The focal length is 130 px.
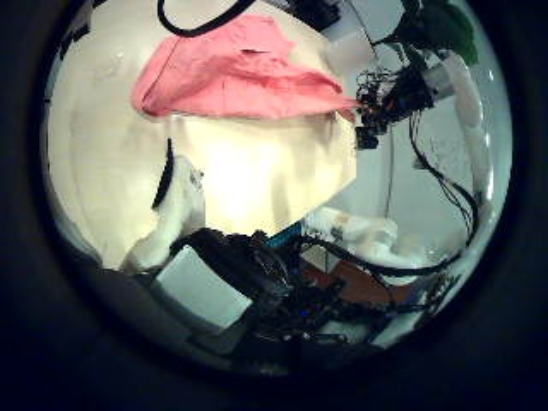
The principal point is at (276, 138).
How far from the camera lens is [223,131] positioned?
24.9cm

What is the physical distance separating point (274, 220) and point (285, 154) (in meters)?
0.18

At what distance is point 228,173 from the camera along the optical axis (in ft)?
0.82

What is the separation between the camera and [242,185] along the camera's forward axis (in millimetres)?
267

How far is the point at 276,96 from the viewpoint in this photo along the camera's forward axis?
0.925 ft

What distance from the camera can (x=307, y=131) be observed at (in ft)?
1.31

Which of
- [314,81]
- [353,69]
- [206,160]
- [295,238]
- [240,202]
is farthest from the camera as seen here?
[353,69]

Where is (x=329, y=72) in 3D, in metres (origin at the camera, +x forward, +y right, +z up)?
(0.518, 0.241, 0.297)

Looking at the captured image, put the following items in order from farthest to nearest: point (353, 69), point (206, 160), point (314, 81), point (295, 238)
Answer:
point (353, 69) → point (295, 238) → point (314, 81) → point (206, 160)

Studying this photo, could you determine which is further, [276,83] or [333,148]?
[333,148]

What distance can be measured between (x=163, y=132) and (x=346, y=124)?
0.68 m

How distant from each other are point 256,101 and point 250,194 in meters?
0.20

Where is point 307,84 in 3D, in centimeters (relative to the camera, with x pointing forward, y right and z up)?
(35.2, 9.0, 15.5)

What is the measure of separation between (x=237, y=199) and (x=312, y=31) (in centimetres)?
71.0

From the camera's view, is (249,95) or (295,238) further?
(295,238)

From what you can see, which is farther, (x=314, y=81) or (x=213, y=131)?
(x=314, y=81)

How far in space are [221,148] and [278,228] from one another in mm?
268

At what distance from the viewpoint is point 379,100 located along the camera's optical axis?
0.757 ft

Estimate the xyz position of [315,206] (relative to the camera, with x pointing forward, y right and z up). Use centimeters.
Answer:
(41.5, 14.1, -23.9)

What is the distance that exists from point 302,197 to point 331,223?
0.14 metres

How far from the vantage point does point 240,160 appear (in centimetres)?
26.9

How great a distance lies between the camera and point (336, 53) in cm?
46.6

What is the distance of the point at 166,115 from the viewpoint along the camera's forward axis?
184 mm
